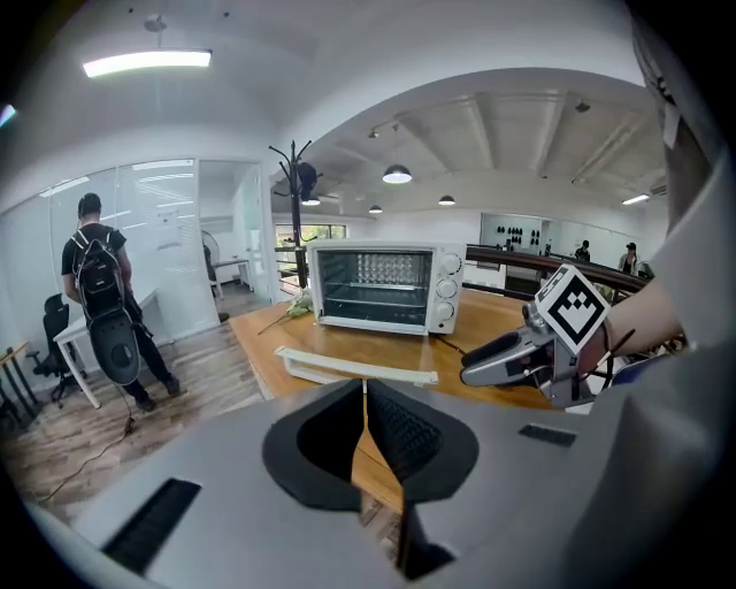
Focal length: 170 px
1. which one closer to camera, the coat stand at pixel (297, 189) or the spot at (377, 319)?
the spot at (377, 319)
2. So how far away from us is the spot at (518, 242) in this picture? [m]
around 5.173 m
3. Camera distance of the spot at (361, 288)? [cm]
around 69.9 cm
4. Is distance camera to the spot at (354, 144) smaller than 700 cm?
yes
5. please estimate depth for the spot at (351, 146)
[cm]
around 351.7 cm
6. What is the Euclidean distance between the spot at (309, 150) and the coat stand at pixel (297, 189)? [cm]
around 122.4 cm
